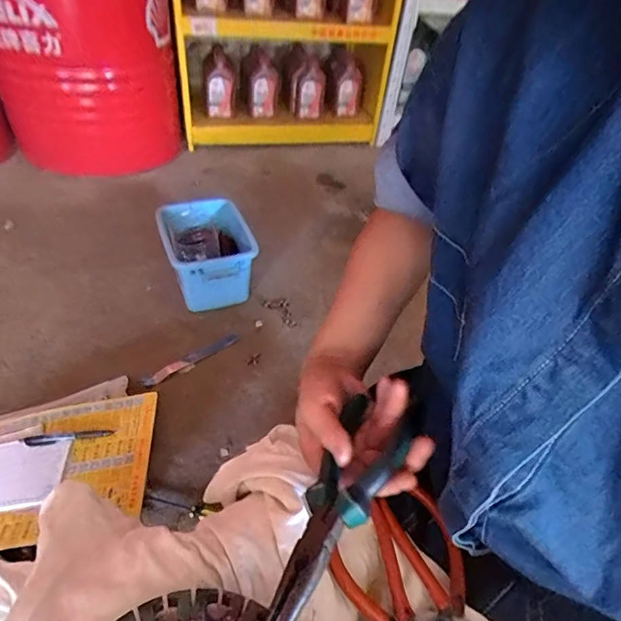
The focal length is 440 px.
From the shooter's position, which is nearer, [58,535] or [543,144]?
[543,144]

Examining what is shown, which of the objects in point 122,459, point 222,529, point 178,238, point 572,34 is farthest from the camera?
point 178,238

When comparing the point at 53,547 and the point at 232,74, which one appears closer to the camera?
the point at 53,547

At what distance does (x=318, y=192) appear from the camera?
1.523 metres

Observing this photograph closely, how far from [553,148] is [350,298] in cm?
24.7

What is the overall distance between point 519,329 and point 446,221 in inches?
4.07

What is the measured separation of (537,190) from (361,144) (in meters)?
1.690

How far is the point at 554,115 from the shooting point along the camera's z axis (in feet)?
0.661

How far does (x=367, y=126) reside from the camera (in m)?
1.787

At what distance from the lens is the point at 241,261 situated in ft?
3.169

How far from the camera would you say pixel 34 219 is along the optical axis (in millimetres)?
1167

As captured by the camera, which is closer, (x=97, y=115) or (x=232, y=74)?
(x=97, y=115)

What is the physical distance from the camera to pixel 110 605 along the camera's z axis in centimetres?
26.5

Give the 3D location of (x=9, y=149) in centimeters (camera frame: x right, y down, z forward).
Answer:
(-106.7, -57.0, 156.5)

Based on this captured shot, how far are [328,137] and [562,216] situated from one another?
1.685 metres

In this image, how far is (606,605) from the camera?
0.229 m

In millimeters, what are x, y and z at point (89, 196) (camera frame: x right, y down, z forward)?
(-653, -338, 1308)

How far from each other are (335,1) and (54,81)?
3.294 ft

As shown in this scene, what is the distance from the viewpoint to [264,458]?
1.243 ft

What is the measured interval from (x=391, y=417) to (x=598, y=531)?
0.137m

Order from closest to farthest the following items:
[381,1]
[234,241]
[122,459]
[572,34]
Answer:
[572,34]
[122,459]
[234,241]
[381,1]

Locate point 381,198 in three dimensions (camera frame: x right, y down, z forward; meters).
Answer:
(0.066, -0.103, 0.409)

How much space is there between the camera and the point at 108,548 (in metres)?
0.341
